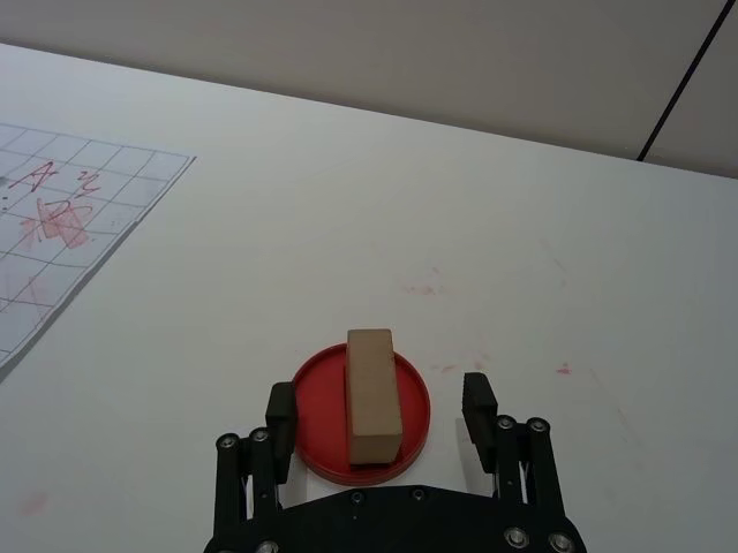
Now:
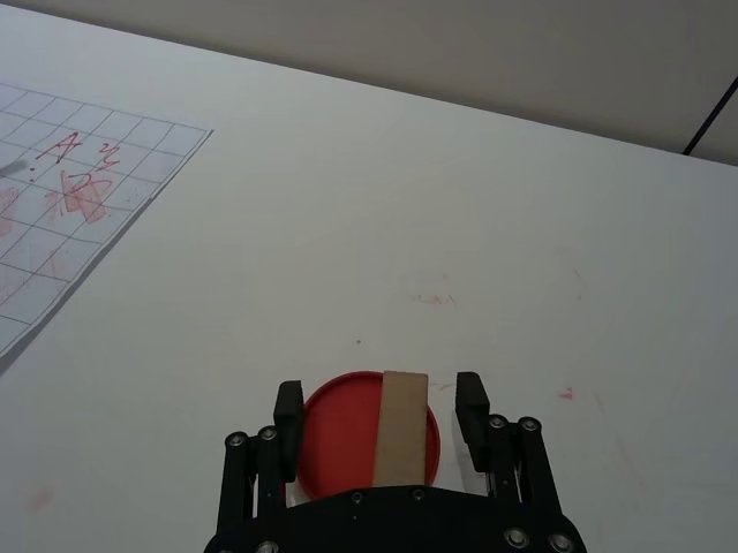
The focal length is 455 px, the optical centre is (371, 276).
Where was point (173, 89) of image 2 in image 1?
[151, 118]
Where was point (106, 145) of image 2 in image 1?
[85, 173]
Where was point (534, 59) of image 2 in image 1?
[497, 80]
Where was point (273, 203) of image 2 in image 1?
[262, 219]
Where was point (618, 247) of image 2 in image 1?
[598, 242]
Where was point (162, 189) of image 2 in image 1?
[146, 212]
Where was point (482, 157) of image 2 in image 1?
[460, 168]
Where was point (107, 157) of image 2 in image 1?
[87, 184]
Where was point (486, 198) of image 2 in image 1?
[469, 205]
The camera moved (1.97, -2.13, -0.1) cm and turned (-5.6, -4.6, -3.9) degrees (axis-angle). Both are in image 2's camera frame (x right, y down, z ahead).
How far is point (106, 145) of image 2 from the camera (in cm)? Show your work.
Match in image 1: (85, 173)
Lens distortion: small
Corrected for the turn = (85, 173) rotated by (5.6, 4.6, 3.9) degrees = (135, 113)
Disparity in y = 113 - 145 = -32 px
Pixels from centre = 113 - 276 = -163 px
Depth = (focal length · move down - pixels from centre · move ahead) / disparity = (455 · (-2.13) - (-163) · (-0.1)) / (-32) = (-969.15 - 16.3) / (-32) = -985.45 / (-32) = 30.8 cm
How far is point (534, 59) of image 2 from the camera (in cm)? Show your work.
Match in image 1: (497, 80)
Lens distortion: small
Corrected for the turn = (497, 80) rotated by (5.6, 4.6, 3.9) degrees = (560, 30)
Disparity in y = 30 - 59 = -29 px
Pixels from centre = 30 - 276 = -246 px
Depth = (focal length · move down - pixels from centre · move ahead) / disparity = (455 · (-2.13) - (-246) · (-0.1)) / (-29) = (-969.15 - 24.6) / (-29) = -993.75 / (-29) = 34.3 cm
